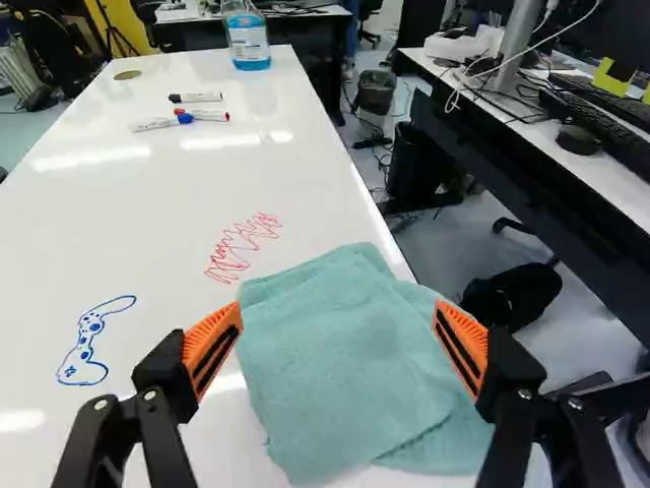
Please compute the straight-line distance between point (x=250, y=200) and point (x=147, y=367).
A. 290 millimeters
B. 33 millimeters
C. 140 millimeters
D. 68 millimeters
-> A. 290 millimeters
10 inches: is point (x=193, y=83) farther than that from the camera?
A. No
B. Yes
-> B. Yes
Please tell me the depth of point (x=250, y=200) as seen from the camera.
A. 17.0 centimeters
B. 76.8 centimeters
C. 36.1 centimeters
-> C. 36.1 centimeters
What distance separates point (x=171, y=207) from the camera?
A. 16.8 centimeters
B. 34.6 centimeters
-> B. 34.6 centimeters
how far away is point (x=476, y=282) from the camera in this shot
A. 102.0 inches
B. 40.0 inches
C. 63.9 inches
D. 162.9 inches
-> B. 40.0 inches
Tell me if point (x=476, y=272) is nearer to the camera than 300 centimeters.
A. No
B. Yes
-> B. Yes
